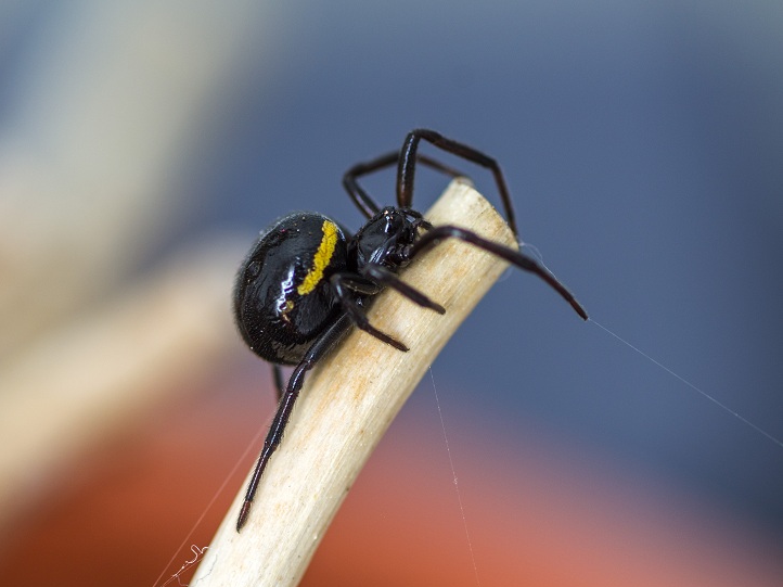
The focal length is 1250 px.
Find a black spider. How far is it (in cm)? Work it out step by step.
Pixel: (345, 276)
Edge pixels: (238, 517), (485, 155)
Apparent size = √((485 - 238)² + (517 - 155)²) = 438 px
Real size ≈ 2.7 cm
Distance = focal length × real size / apparent size = 1250 × 2.7 / 438 = 7.7 cm
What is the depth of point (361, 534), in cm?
9.0
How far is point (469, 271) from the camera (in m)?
0.06
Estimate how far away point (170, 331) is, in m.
0.10
